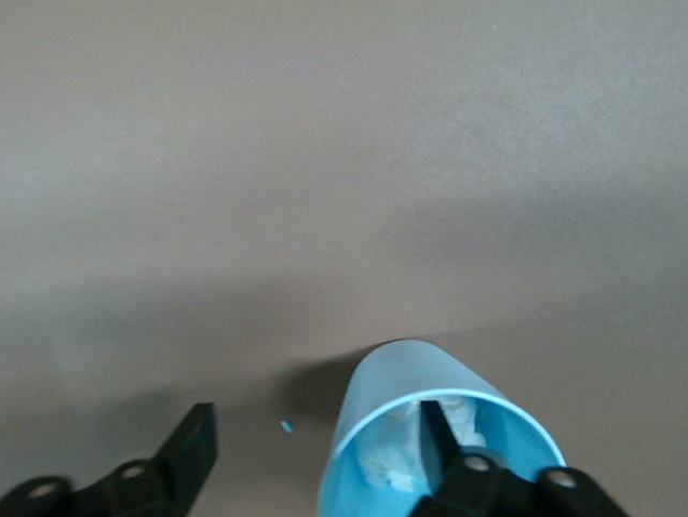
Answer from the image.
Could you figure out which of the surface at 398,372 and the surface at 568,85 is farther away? surface at 568,85
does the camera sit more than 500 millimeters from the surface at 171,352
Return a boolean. False
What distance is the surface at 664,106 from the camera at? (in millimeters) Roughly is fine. 185
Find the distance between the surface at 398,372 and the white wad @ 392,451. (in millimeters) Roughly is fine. 46
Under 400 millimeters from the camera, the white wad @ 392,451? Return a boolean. True
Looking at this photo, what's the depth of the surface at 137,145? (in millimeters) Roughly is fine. 188
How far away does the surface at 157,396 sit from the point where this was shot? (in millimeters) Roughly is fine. 202
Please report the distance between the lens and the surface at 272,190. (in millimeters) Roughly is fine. 190
